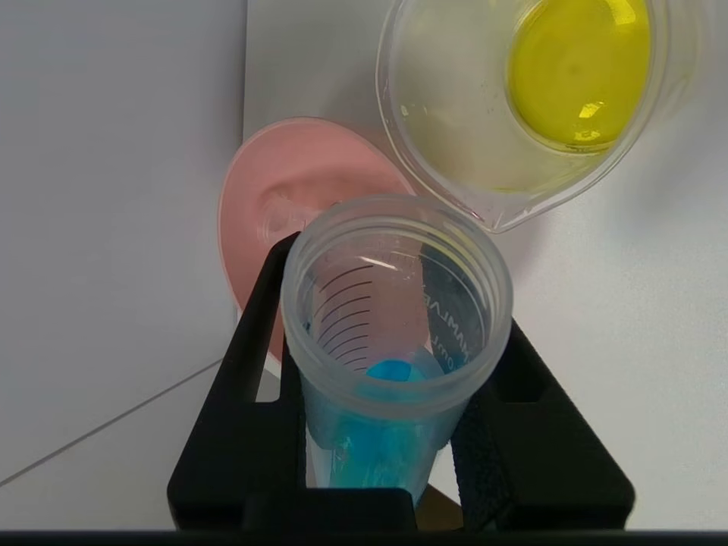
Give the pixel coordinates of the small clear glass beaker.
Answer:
(527, 98)

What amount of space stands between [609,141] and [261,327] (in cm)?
19.4

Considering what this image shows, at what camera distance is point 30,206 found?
0.25m

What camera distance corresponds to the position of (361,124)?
29.7cm

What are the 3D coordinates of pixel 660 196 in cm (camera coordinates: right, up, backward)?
(13.2, 3.4, -22.8)

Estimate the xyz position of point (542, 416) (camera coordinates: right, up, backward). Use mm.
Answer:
(27, -22, -78)

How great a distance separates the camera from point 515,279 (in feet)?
0.93

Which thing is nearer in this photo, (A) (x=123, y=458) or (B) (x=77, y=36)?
(B) (x=77, y=36)

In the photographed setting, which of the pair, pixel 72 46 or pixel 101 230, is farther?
pixel 101 230

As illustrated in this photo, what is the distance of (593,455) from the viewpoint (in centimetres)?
7.2

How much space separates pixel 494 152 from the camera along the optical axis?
10.12 inches

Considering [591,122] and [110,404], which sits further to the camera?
[110,404]

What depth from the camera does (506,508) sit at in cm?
6.8

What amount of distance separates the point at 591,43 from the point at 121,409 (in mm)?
376

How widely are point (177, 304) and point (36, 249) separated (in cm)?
12.0

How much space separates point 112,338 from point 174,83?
177 millimetres

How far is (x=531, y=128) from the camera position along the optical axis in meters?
0.24

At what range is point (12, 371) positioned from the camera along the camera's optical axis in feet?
0.90
